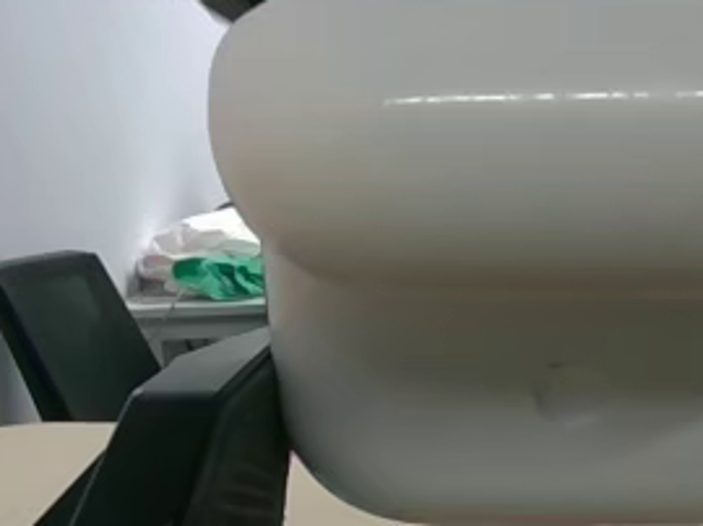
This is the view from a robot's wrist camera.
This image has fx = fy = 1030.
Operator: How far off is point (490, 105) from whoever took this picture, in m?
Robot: 0.070 m
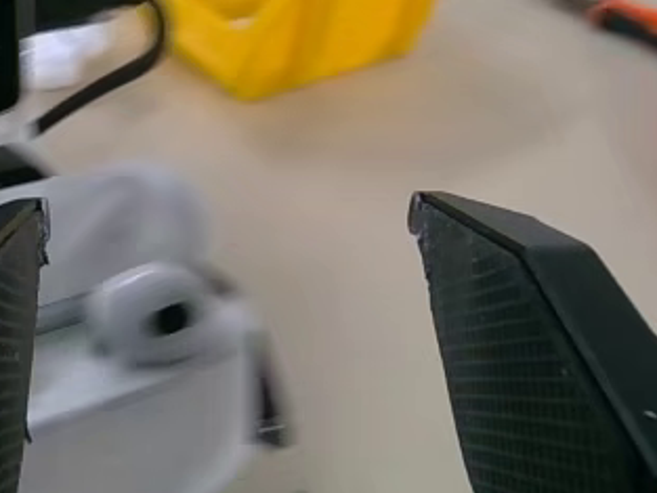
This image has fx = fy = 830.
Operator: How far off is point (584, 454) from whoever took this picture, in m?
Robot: 0.069 m
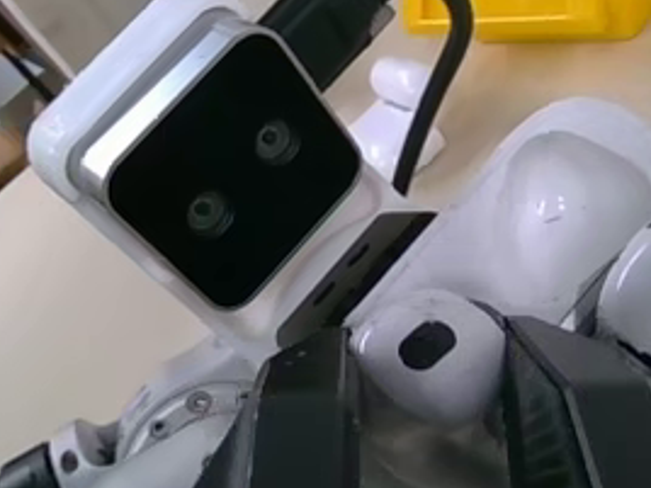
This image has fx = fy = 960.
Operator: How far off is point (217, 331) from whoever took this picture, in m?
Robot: 0.185 m
